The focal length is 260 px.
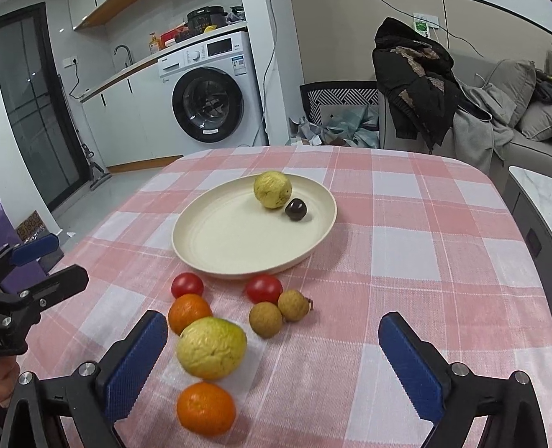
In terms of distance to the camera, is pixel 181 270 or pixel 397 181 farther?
pixel 397 181

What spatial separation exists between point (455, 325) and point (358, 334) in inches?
3.88

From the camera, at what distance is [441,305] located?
203mm

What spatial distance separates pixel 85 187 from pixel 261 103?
2054mm

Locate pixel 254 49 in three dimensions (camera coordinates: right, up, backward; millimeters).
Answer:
(-121, 1021, -1242)

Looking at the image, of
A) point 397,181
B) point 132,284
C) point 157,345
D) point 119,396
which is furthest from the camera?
point 397,181

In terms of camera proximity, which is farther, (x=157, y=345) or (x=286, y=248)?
(x=286, y=248)

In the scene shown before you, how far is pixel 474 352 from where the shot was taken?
15.4 cm

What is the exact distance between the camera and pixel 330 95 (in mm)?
1746

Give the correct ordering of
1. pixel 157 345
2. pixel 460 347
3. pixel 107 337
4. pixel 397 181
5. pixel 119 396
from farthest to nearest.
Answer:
pixel 397 181
pixel 107 337
pixel 460 347
pixel 157 345
pixel 119 396

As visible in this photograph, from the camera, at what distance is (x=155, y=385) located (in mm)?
178

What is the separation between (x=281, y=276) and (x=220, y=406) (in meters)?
0.152

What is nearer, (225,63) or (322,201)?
(322,201)

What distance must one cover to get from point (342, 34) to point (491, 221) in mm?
1966

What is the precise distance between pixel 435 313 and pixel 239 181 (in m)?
0.334

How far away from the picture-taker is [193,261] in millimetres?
291

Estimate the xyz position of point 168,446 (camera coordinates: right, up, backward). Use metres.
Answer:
(-0.086, -0.175, -0.131)

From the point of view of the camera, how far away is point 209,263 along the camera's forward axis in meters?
0.295

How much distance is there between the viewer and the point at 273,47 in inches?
47.87

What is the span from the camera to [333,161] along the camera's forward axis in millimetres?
478

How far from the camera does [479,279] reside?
213 millimetres

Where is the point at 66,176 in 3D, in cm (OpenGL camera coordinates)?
(-212.4, 54.2, -194.1)

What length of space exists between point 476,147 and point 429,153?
0.250 meters
